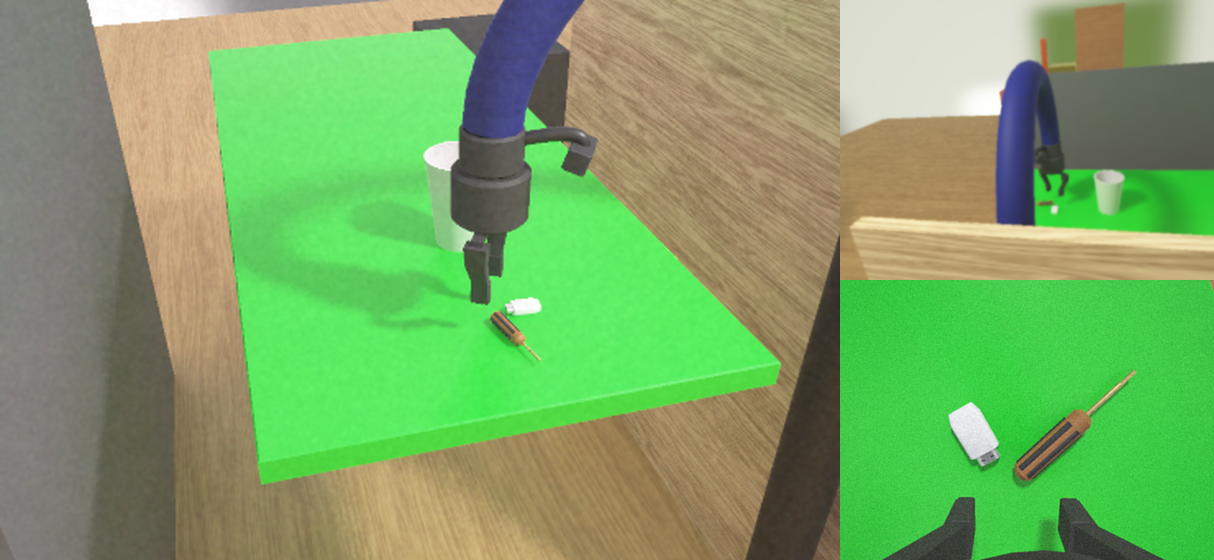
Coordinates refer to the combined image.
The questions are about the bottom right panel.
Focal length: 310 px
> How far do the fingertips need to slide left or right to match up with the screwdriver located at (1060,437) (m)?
Approximately 0.026m right.
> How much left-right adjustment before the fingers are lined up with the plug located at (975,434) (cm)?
Close to 2.4cm left.
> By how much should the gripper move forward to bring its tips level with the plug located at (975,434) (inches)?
Roughly 1.2in.
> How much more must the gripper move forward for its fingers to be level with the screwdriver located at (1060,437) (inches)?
Still 1.0in.
